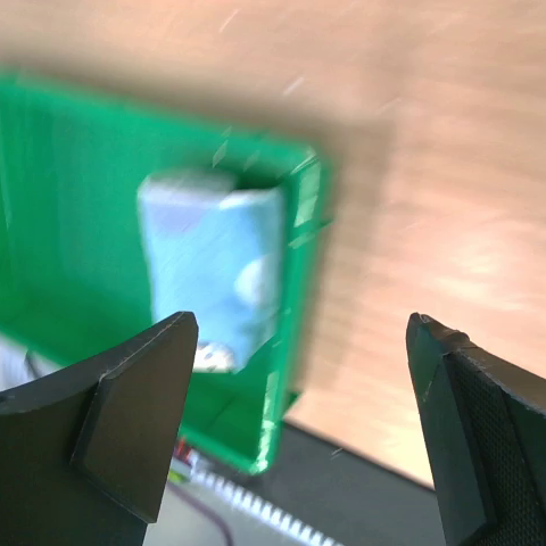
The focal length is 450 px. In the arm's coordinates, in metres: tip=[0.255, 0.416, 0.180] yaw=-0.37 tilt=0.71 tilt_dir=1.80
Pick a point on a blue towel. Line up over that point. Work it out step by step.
Blue towel: pixel (213, 233)
Going straight down, the gripper lands at: (412, 233)
Error right in the picture ≈ -0.116 m
Error up in the picture ≈ -0.001 m
Picture right, in the arm's axes = (cos(yaw), sin(yaw)) = (cos(-0.37), sin(-0.37)) = (0.932, -0.362)
Picture up, in the arm's axes = (-sin(yaw), cos(yaw)) = (0.362, 0.932)
Move = error right × picture right + error up × picture up = -0.116 × (0.932, -0.362) + (-0.001) × (0.362, 0.932) = (-0.108, 0.041) m
New position = tip + move = (0.255, 0.416) + (-0.108, 0.041) = (0.147, 0.457) m
Distance to move = √((-0.108)² + 0.041²) = 0.116 m
Lined up before moving (within 0.02 m)? 0.116 ≥ 0.02, so no
